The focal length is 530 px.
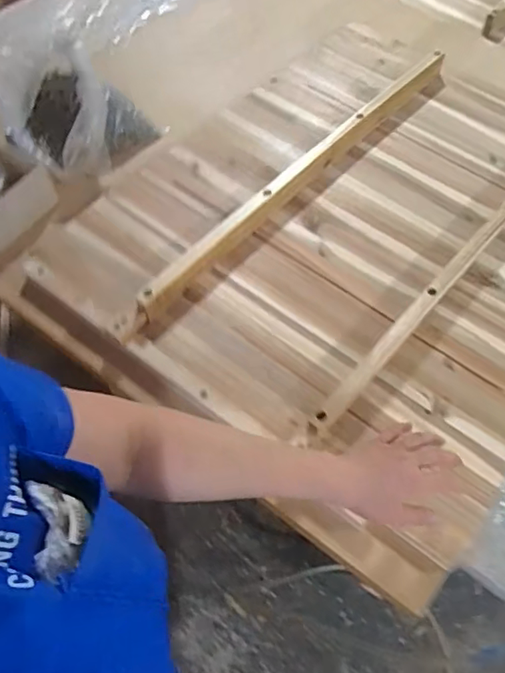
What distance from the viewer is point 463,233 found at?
0.83 metres

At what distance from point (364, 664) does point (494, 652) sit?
32.1 cm

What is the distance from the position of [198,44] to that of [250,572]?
3.832 ft

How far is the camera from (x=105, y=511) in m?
0.28

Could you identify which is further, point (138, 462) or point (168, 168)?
point (168, 168)

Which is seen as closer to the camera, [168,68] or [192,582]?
[168,68]

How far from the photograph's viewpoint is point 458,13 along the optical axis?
1227 millimetres

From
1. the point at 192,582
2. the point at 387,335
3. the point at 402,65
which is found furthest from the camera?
the point at 192,582

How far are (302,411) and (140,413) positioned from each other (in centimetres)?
25.8

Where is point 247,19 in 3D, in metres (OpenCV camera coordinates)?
(-0.005, -0.611, 1.123)

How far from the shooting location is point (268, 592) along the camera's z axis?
1.25 meters

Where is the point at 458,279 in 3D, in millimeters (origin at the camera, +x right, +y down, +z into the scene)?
(304, -81, 776)

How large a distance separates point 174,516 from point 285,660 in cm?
44.5

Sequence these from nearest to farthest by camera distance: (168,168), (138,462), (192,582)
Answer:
(138,462), (168,168), (192,582)

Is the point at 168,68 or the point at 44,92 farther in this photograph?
the point at 168,68

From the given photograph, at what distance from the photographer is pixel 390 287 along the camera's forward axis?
0.79 meters

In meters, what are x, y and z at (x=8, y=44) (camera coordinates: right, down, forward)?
(-0.467, -0.557, 1.148)

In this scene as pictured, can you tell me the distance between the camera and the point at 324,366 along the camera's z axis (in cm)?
69.8

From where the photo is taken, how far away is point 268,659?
117.9 cm

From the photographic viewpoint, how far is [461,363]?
2.317ft

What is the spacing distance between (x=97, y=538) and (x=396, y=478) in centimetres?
33.2

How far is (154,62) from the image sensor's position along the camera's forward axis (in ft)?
3.81

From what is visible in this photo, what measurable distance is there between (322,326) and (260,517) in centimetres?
76.9
